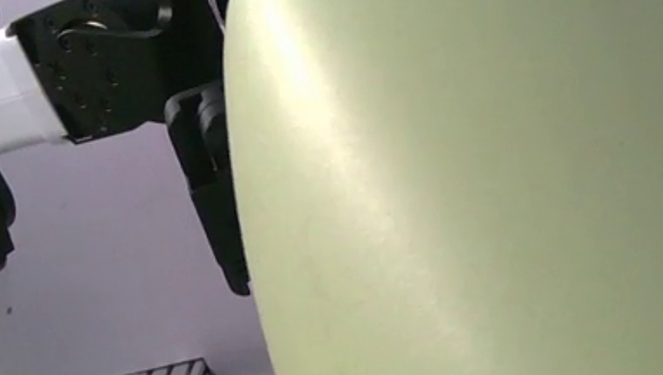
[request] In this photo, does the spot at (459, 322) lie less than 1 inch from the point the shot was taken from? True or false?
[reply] false
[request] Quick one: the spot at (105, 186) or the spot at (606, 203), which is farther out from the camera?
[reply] The spot at (105, 186) sits farther back.
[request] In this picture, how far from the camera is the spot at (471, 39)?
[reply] I'd say 3 inches.
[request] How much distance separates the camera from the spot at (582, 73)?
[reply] The camera is 3 inches from the spot at (582, 73).
